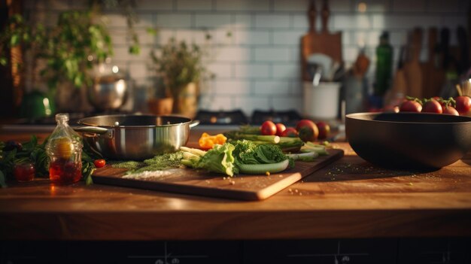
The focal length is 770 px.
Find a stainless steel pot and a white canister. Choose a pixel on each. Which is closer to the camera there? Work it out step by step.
Stainless steel pot: at (135, 135), depth ≈ 171.3 cm
White canister: at (321, 100), depth ≈ 311.2 cm
Depths: 171.3 < 311.2
Answer: stainless steel pot
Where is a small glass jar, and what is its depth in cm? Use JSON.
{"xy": [64, 153], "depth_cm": 157.8}
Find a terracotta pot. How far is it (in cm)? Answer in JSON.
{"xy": [186, 101], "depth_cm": 318.6}
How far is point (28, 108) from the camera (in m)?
3.02
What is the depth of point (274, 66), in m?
3.35
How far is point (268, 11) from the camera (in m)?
3.30
